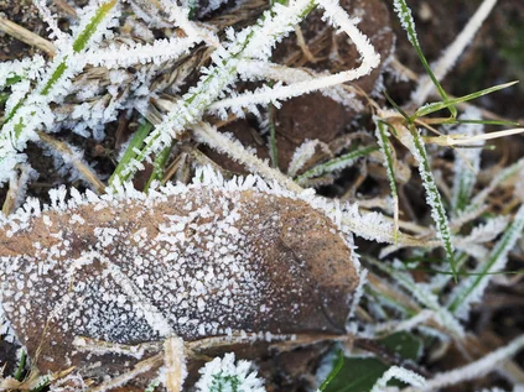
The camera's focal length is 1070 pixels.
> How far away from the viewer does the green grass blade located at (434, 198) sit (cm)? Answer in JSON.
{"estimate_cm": 18.2}
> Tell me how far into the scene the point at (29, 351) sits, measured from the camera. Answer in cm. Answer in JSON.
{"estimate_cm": 17.9}
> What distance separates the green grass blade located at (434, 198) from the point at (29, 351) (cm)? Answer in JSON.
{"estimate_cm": 7.3}
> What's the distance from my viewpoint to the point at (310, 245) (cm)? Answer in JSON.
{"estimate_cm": 18.0}
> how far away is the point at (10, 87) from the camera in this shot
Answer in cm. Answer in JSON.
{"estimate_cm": 17.9}
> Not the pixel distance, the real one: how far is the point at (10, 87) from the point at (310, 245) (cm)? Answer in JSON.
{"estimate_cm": 5.7}
